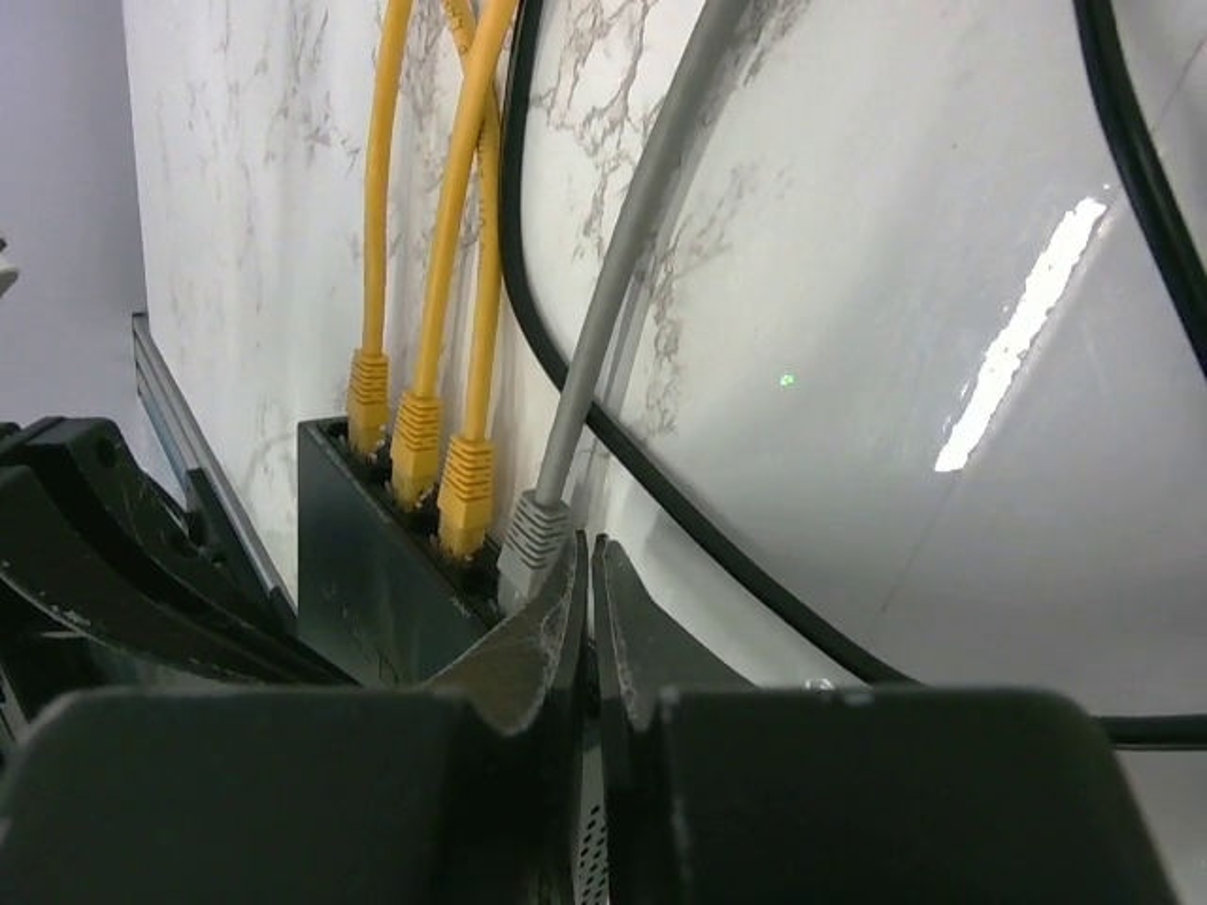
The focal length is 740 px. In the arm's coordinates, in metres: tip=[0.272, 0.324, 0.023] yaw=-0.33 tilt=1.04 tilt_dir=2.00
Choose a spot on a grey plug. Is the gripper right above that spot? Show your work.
Grey plug: pixel (534, 538)
Going straight down, the gripper lands at: (643, 542)
Offset right in the image ≈ -0.023 m
Offset up in the image ≈ -0.001 m
Image right, in the arm's axes = (cos(yaw), sin(yaw)) = (cos(-0.33), sin(-0.33)) = (0.946, -0.324)
Image up, in the arm's axes = (-sin(yaw), cos(yaw)) = (0.324, 0.946)
Move = offset right × image right + offset up × image up = -0.023 × (0.946, -0.324) + (-0.001) × (0.324, 0.946) = (-0.022, 0.007) m
New position = tip + move = (0.272, 0.324) + (-0.022, 0.007) = (0.250, 0.331) m
Length of the move = √((-0.022)² + 0.007²) = 0.023 m
Lined up (within 0.02 m)? 0.023 ≥ 0.02, so no
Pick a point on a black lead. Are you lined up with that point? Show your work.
Black lead: pixel (755, 583)
Going straight down, the gripper lands at: (643, 542)
Offset right in the image ≈ 0.032 m
Offset up in the image ≈ 0.002 m
Image right, in the arm's axes = (cos(yaw), sin(yaw)) = (cos(-0.33), sin(-0.33)) = (0.946, -0.324)
Image up, in the arm's axes = (-sin(yaw), cos(yaw)) = (0.324, 0.946)
Move = offset right × image right + offset up × image up = 0.032 × (0.946, -0.324) + 0.002 × (0.324, 0.946) = (0.031, -0.008) m
New position = tip + move = (0.272, 0.324) + (0.031, -0.008) = (0.303, 0.316) m
Length of the move = √(0.031² + (-0.008)²) = 0.032 m
Lined up (within 0.02 m)? 0.032 ≥ 0.02, so no
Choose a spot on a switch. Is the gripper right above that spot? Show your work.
Switch: pixel (361, 547)
Going straight down, the gripper lands at: (643, 542)
Offset right in the image ≈ -0.104 m
Offset up in the image ≈ -0.022 m
Image right, in the arm's axes = (cos(yaw), sin(yaw)) = (cos(-0.33), sin(-0.33)) = (0.946, -0.324)
Image up, in the arm's axes = (-sin(yaw), cos(yaw)) = (0.324, 0.946)
Move = offset right × image right + offset up × image up = -0.104 × (0.946, -0.324) + (-0.022) × (0.324, 0.946) = (-0.106, 0.013) m
New position = tip + move = (0.272, 0.324) + (-0.106, 0.013) = (0.166, 0.337) m
Length of the move = √((-0.106)² + 0.013²) = 0.107 m
Lined up (within 0.02 m)? 0.107 ≥ 0.02, so no
